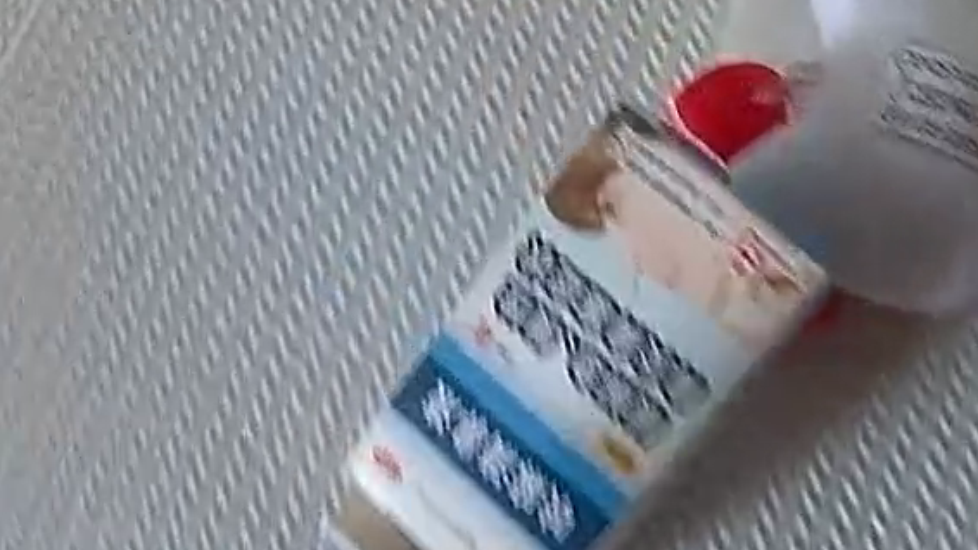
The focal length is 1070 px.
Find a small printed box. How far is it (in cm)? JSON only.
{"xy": [629, 300], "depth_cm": 13.4}
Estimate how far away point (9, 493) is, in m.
0.173
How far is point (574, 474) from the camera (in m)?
0.139
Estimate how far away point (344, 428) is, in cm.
17.4
